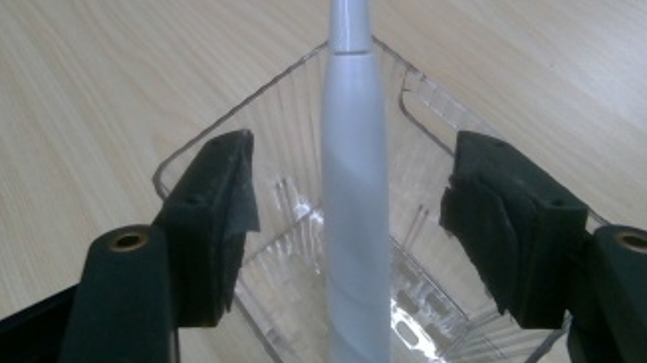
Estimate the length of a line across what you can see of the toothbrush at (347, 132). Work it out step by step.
Physical size ≈ 2.1 cm
Edges: (323, 133), (384, 132)
Apparent size = sqrt((384 - 323)^2 + (133 - 132)^2) = 61 px
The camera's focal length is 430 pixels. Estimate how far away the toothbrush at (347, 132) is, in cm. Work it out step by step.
Depth = focal length * physical size / apparent size = 430 * 2.1 / 61 = 14.8 cm
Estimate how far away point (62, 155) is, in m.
0.268
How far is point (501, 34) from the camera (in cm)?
31.6
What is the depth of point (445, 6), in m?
0.333
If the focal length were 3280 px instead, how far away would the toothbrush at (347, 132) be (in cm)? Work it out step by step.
Depth = focal length * physical size / apparent size = 3280 * 2.1 / 61 = 112.9 cm
